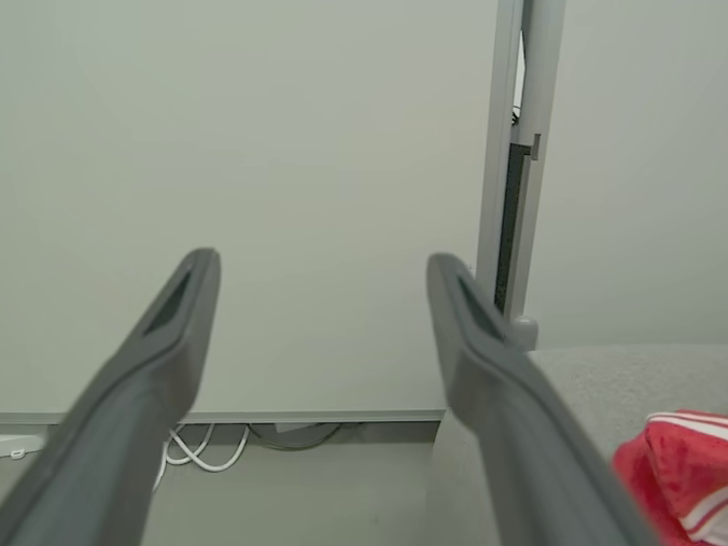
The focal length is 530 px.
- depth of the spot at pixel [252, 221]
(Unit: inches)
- Depth: 27.3 in.
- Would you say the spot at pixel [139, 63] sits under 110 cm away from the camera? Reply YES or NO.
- YES
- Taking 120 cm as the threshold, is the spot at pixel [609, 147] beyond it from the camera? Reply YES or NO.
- NO
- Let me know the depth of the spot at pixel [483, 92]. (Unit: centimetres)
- Approximately 64.3 cm.
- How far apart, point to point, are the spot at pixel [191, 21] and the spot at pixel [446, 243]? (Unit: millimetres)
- I get 425 mm.
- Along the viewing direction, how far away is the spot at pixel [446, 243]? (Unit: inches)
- The depth is 28.3 in.
